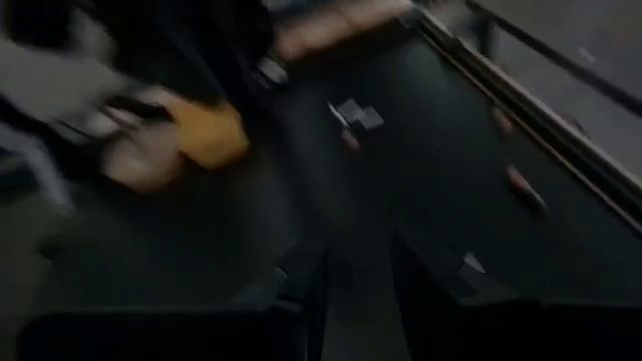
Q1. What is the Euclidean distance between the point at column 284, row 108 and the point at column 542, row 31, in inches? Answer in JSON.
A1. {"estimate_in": 75.5}

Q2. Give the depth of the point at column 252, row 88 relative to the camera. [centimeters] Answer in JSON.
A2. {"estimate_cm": 22.4}

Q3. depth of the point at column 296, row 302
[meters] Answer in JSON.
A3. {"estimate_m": 0.060}

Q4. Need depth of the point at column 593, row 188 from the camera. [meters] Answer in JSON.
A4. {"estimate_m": 0.360}

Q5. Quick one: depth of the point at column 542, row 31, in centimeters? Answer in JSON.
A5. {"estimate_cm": 181.0}

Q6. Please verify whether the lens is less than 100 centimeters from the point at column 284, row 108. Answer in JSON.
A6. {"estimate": true}

